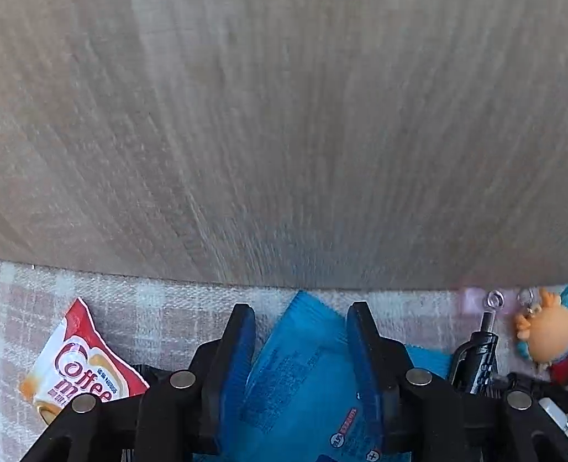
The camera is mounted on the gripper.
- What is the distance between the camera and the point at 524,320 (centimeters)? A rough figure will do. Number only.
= 9
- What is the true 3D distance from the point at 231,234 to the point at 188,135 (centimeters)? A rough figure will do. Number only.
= 3
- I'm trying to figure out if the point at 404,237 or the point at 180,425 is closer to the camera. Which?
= point at 180,425
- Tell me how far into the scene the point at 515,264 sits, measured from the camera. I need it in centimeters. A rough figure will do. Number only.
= 10
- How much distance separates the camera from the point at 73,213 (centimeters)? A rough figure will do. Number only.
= 9
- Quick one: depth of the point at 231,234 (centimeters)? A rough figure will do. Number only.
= 9
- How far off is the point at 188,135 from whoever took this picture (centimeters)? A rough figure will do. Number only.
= 7
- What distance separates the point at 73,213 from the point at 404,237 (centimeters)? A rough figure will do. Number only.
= 10
